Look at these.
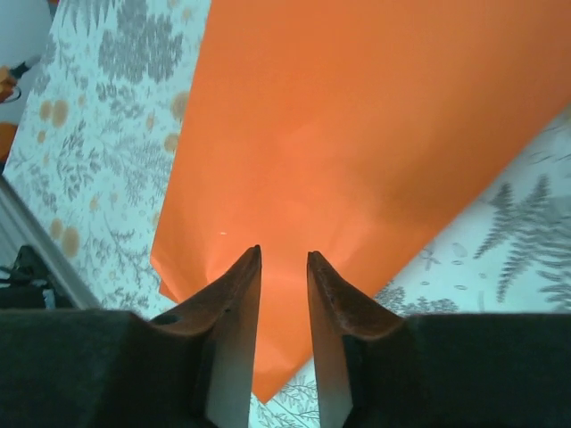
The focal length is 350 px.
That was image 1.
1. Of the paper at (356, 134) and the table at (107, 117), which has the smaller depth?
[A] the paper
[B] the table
A
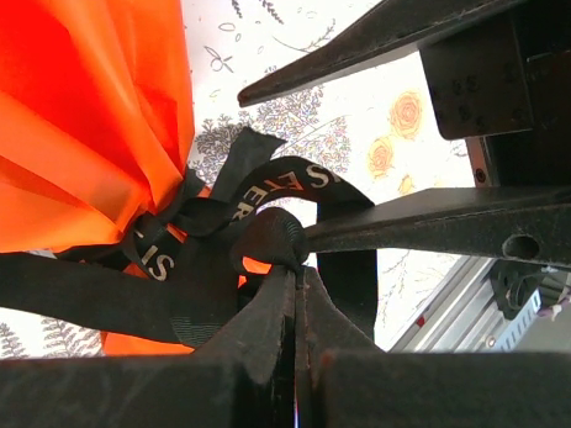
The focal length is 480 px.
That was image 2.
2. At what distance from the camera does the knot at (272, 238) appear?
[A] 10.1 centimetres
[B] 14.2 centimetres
B
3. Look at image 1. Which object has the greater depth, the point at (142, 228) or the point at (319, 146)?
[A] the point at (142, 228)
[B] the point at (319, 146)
A
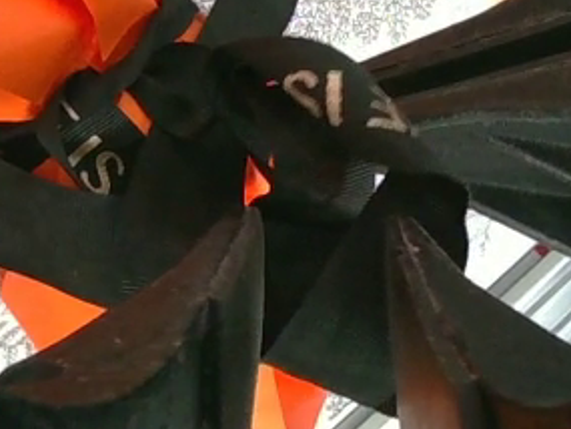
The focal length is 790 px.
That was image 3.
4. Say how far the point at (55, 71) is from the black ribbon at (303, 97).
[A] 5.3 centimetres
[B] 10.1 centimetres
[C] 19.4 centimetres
A
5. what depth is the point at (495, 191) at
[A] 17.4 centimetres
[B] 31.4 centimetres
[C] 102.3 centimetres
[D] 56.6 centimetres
A
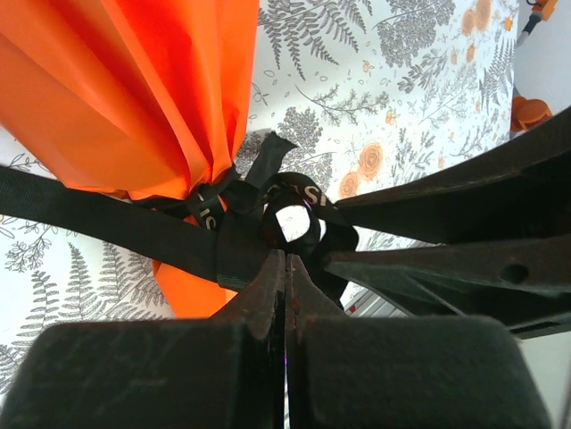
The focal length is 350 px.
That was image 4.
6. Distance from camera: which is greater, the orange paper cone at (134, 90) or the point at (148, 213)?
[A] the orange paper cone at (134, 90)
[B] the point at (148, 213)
B
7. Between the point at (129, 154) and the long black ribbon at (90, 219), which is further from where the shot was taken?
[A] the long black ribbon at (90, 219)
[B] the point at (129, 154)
A
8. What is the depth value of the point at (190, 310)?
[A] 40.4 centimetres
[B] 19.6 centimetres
B
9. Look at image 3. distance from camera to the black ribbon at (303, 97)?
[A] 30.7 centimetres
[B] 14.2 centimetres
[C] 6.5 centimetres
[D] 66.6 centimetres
B
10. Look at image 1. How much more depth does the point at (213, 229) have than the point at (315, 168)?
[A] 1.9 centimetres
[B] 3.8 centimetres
B
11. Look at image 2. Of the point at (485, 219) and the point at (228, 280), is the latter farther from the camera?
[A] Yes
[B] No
A
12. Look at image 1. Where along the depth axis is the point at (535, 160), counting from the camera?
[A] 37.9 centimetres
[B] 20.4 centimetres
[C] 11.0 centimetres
B
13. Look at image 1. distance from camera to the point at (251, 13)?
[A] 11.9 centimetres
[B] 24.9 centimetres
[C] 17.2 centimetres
B
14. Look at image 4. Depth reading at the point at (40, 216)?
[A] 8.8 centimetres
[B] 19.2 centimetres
B
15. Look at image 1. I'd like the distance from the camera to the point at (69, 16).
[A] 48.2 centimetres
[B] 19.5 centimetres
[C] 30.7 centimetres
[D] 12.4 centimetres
A
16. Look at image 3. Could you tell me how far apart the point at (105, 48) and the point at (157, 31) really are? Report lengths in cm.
1.4 centimetres
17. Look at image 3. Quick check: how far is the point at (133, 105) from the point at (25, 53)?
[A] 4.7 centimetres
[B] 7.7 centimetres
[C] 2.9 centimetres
C
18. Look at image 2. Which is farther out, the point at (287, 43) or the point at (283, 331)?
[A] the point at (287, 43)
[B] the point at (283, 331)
A
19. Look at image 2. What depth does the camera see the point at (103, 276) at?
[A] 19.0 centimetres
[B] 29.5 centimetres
A
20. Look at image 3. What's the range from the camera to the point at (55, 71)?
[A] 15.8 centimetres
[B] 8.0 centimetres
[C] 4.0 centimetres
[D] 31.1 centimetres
A
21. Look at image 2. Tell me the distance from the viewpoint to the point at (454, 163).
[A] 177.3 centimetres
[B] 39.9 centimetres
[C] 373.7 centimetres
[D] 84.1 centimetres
B
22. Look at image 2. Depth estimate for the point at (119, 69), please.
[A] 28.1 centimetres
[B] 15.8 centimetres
B
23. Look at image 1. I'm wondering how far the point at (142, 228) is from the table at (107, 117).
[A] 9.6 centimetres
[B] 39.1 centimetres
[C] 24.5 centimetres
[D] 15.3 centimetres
D
